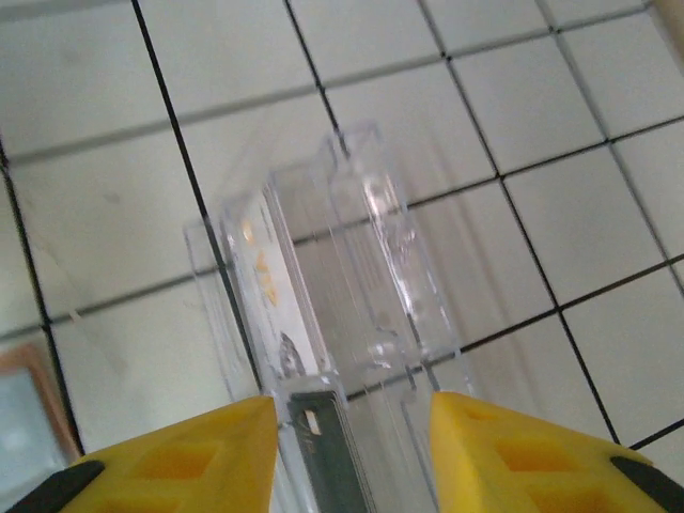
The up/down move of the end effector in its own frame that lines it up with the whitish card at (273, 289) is 29 millimetres down.
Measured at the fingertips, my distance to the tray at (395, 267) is 184 millimetres.
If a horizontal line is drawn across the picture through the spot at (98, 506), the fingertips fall above it.
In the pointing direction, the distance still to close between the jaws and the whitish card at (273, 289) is 105 millimetres.
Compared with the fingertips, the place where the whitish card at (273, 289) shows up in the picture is higher.
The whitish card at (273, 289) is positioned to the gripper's left.
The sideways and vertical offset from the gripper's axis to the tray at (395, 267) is 32 millimetres right and 53 millimetres down.
